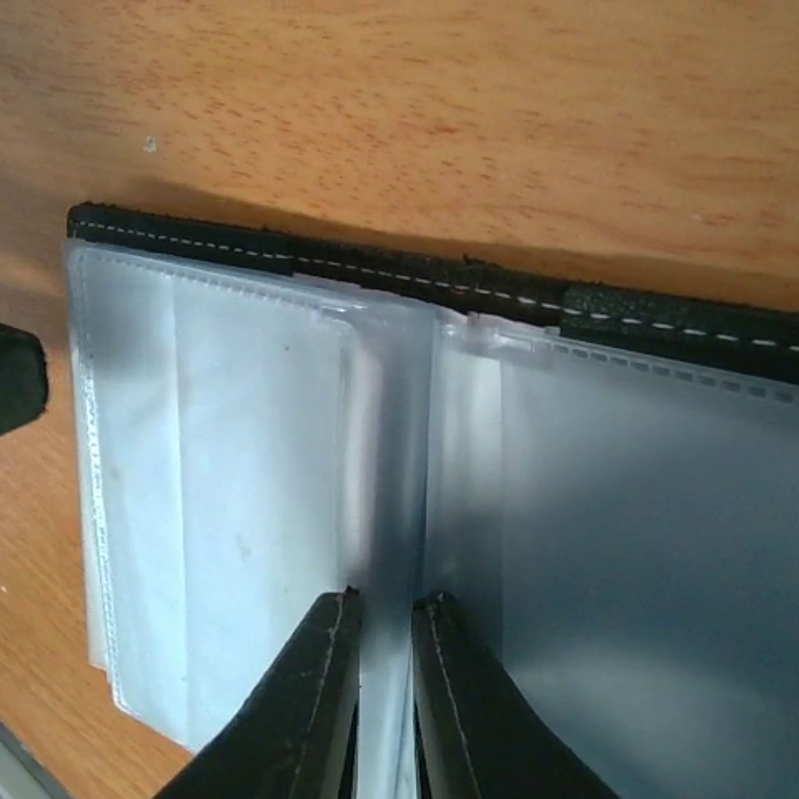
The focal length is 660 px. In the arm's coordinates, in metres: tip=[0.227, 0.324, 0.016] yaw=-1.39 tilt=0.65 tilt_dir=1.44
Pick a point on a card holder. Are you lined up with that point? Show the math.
Card holder: at (658, 490)
Spot straight below the gripper: (385, 626)
Error right in the image ~ 0.034 m
Error up in the image ~ 0.030 m
Image right, in the arm's axes = (cos(yaw), sin(yaw)) = (cos(-1.39), sin(-1.39)) = (0.180, -0.984)
Image up, in the arm's axes = (-sin(yaw), cos(yaw)) = (0.984, 0.180)
Move = error right * image right + error up * image up = 0.034 * (0.180, -0.984) + 0.030 * (0.984, 0.180) = (0.036, -0.028) m
Target = tip + move = (0.227, 0.324) + (0.036, -0.028) = (0.263, 0.296) m
Length of the move = sqrt(0.036**2 + (-0.028)**2) = 0.046 m
Lined up (within 0.02 m)? 0.046 >= 0.02, so no
